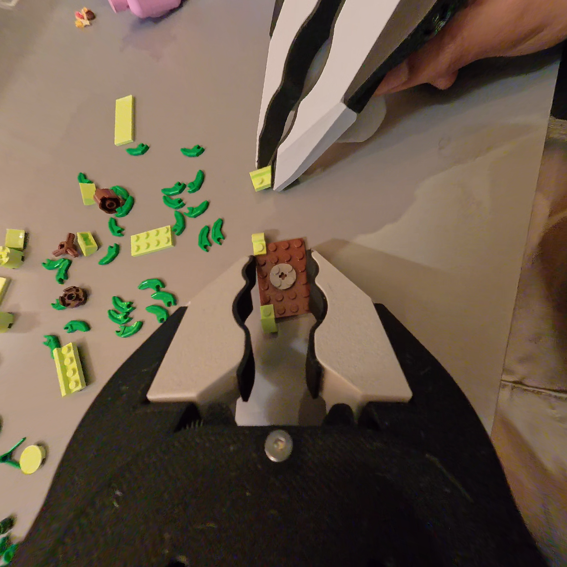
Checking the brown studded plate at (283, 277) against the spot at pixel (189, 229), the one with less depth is the brown studded plate at (283, 277).
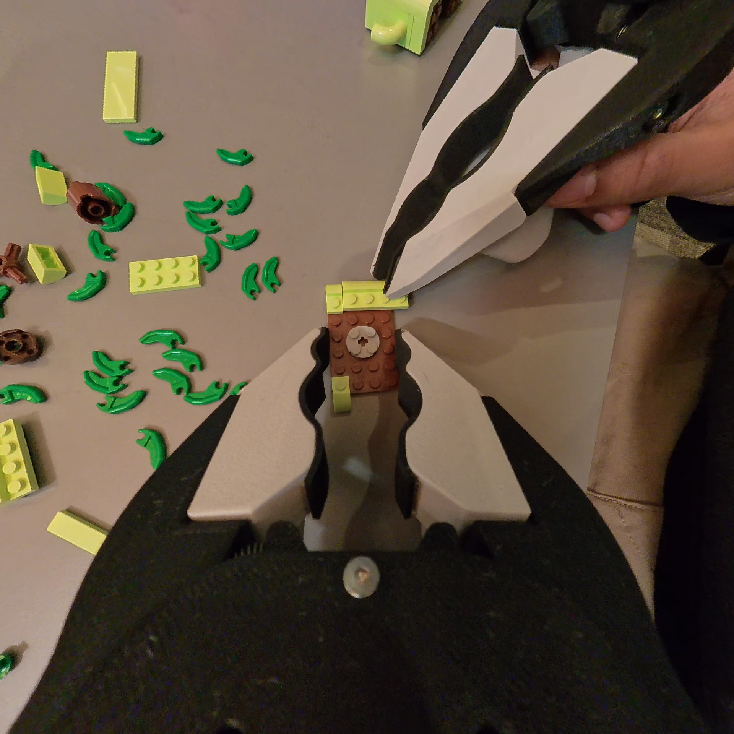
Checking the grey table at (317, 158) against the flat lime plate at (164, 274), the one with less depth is the flat lime plate.
